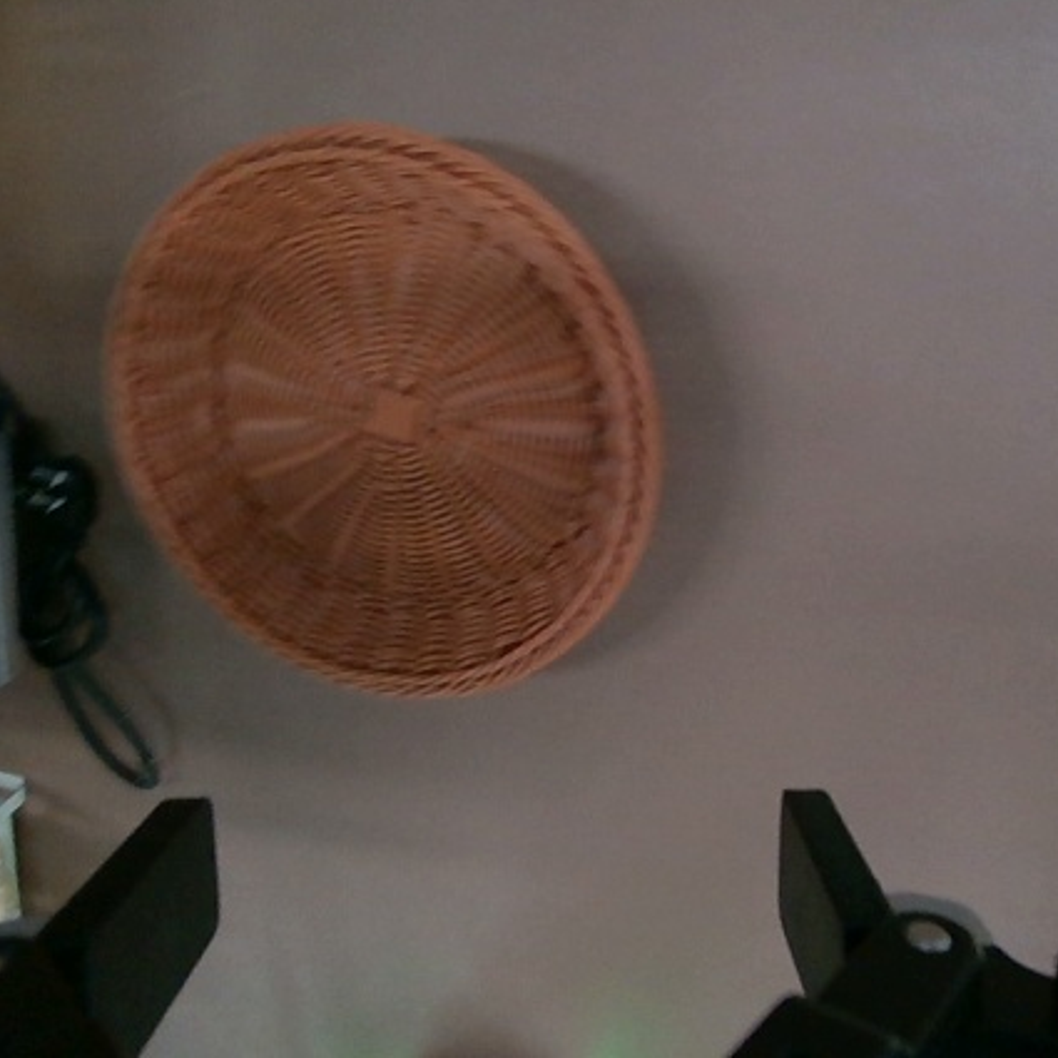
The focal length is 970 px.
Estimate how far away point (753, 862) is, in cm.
58.5
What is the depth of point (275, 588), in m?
0.544
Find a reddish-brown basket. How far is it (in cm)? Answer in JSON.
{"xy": [379, 387], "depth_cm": 51.4}
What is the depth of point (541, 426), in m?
0.505
